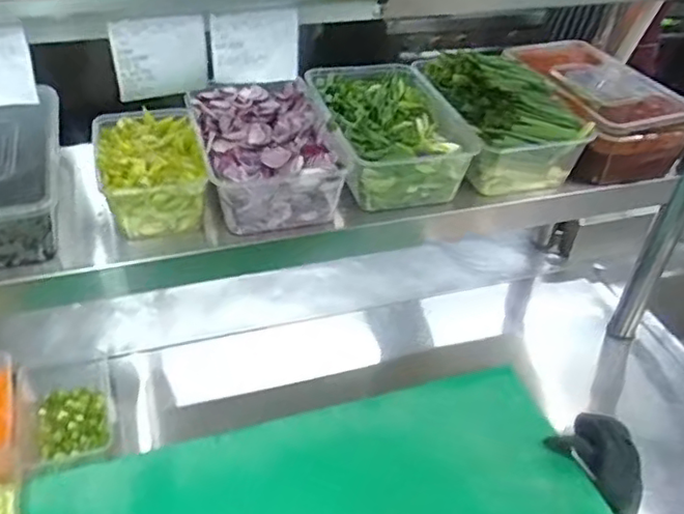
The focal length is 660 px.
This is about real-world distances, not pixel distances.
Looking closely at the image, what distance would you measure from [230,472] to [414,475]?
0.795 ft

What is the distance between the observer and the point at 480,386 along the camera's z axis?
969 mm

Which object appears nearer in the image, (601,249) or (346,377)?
(346,377)

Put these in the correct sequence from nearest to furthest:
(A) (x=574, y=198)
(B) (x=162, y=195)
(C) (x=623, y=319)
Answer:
(B) (x=162, y=195)
(A) (x=574, y=198)
(C) (x=623, y=319)

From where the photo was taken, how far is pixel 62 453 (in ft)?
2.774

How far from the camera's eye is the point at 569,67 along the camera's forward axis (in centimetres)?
100.3

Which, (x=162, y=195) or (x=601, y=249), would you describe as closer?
(x=162, y=195)

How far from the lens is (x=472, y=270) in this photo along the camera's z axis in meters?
1.253

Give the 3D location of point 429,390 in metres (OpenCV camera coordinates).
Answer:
(0.128, 0.194, 0.964)

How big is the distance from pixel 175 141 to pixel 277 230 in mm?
158

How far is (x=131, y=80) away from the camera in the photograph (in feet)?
1.933

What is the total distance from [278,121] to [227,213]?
0.556ft

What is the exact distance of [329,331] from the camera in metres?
1.128

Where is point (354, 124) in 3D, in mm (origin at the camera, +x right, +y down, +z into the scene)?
(17, -170, 849)

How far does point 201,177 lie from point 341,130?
0.620 feet

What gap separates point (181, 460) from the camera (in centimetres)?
83.7

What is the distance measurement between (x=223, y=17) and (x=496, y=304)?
0.834 m

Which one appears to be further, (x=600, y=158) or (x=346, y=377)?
(x=346, y=377)

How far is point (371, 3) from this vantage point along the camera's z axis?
59.5 centimetres

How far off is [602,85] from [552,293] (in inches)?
15.64

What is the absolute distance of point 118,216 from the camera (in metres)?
0.710

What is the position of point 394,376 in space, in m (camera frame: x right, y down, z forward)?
(0.082, 0.187, 1.034)

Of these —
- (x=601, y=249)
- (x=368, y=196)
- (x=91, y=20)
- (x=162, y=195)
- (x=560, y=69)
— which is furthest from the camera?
(x=601, y=249)
